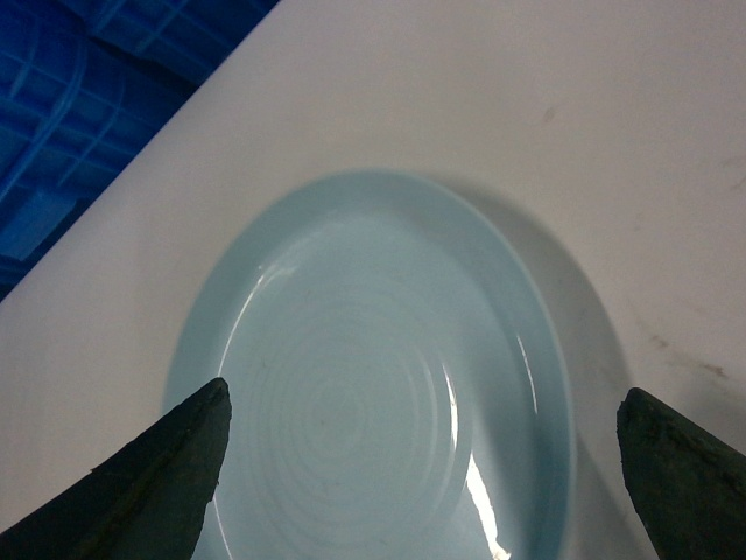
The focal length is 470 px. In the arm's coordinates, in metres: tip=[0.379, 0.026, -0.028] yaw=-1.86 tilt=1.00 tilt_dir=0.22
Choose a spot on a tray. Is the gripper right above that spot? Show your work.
Tray: pixel (360, 372)
Going straight down, the gripper lands at: (516, 407)
Gap right in the image ≈ -0.061 m
Gap up in the image ≈ 0.014 m
Image right, in the arm's axes = (cos(yaw), sin(yaw)) = (cos(-1.86), sin(-1.86)) = (-0.285, -0.958)
Image up, in the arm's axes = (-sin(yaw), cos(yaw)) = (0.958, -0.285)
Move = gap right × image right + gap up × image up = -0.061 × (-0.285, -0.958) + 0.014 × (0.958, -0.285) = (0.031, 0.054) m
Target = tip + move = (0.379, 0.026) + (0.031, 0.054) = (0.410, 0.080) m
Length of the move = √(0.031² + 0.054²) = 0.062 m
Lined up (within 0.02 m)? 0.062 ≥ 0.02, so no
